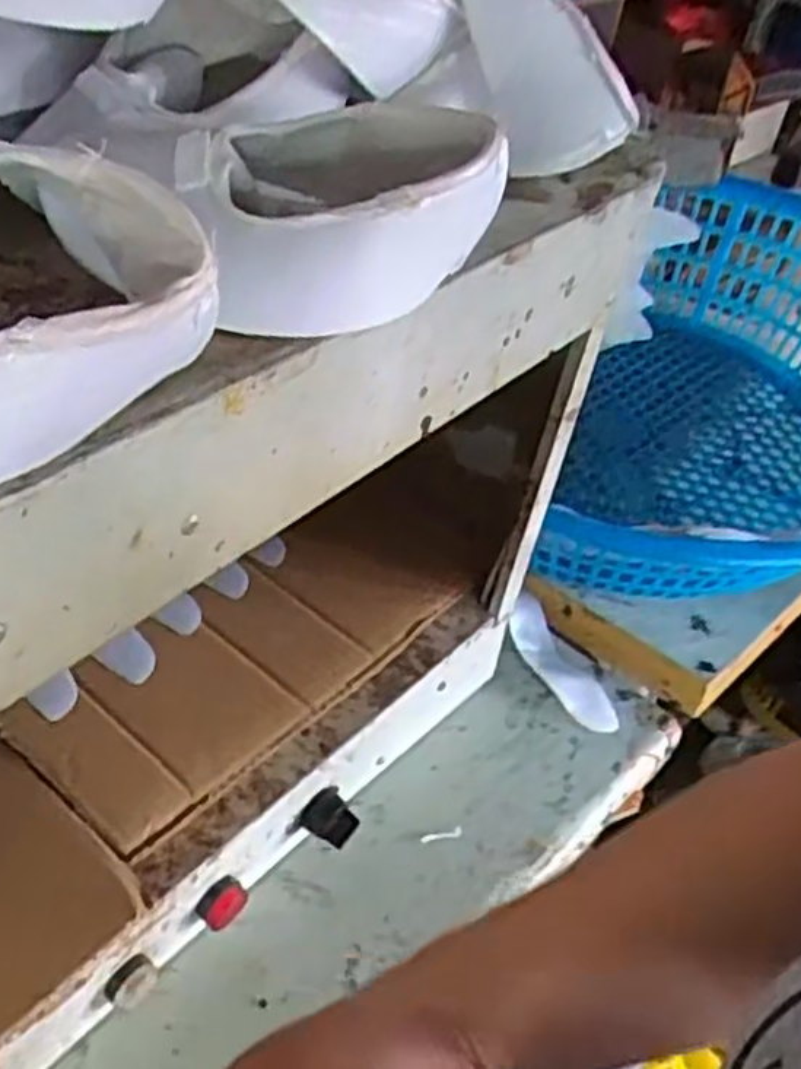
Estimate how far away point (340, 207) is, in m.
0.336
